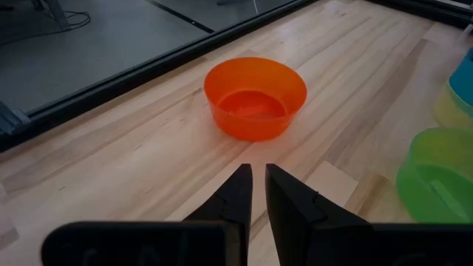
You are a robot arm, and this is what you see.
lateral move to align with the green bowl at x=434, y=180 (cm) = right 19.5
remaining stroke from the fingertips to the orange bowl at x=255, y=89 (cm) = 24.2
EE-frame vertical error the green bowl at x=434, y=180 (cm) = down 7.4
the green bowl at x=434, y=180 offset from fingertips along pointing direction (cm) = 12.2
